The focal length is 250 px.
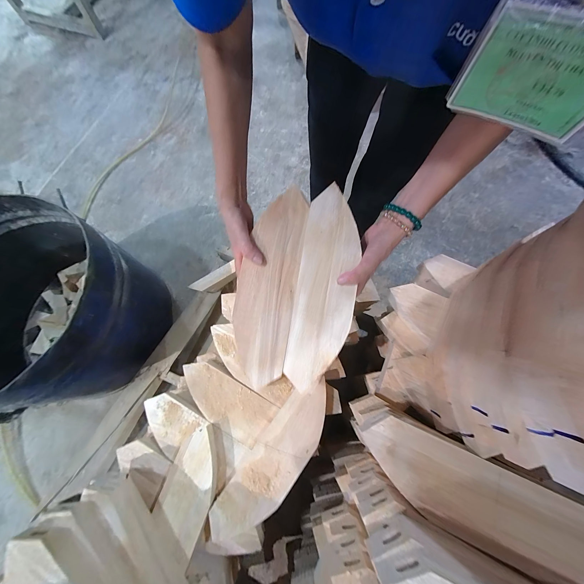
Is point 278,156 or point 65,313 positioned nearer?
point 65,313

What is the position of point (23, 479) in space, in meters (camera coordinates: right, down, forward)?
(-0.878, 0.611, 0.801)

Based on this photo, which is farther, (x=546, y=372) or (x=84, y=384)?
(x=84, y=384)

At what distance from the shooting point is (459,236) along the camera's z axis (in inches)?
41.15

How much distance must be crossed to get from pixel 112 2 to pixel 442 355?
9.474 feet

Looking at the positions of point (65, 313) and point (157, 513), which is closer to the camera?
point (157, 513)

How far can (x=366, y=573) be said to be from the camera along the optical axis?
31.2 centimetres

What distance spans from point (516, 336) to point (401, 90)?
1.486 feet

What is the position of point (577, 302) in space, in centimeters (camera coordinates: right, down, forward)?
(27.1, 1.0, 23.3)

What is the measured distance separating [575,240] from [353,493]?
420mm

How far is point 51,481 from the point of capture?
802 millimetres

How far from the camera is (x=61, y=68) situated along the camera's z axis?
144.3 cm

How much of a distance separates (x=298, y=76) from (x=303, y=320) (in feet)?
5.193

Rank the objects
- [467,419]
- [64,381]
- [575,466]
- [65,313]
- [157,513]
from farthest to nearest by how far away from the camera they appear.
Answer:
[65,313] → [64,381] → [157,513] → [467,419] → [575,466]

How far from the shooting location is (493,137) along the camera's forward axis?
0.298 metres

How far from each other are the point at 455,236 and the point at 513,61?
1.046 metres

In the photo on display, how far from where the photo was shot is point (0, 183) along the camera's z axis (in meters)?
1.163

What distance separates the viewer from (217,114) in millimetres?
349

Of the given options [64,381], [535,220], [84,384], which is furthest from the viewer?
[535,220]

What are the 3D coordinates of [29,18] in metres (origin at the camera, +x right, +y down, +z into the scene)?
(-1.685, -1.751, 1.573)

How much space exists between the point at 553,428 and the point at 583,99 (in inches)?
10.92

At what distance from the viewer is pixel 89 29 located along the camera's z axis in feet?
5.036

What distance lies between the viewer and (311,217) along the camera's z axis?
0.401 m
